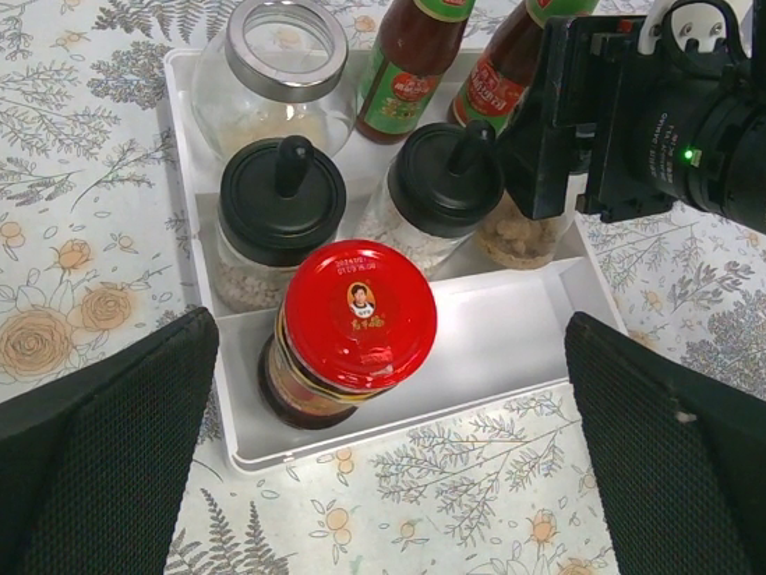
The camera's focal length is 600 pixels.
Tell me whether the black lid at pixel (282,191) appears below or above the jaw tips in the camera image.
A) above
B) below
A
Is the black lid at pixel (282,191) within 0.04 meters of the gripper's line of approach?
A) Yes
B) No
B
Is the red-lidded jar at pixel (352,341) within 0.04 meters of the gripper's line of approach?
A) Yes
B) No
B
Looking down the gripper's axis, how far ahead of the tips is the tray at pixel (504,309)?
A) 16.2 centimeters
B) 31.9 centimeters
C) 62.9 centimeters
A
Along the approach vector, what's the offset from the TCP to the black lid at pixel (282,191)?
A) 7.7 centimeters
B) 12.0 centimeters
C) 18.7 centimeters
B
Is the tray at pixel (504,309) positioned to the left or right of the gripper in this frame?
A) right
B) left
A
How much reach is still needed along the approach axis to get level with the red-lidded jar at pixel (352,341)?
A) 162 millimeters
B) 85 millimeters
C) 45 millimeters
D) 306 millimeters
C
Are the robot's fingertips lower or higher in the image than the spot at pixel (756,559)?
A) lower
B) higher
B
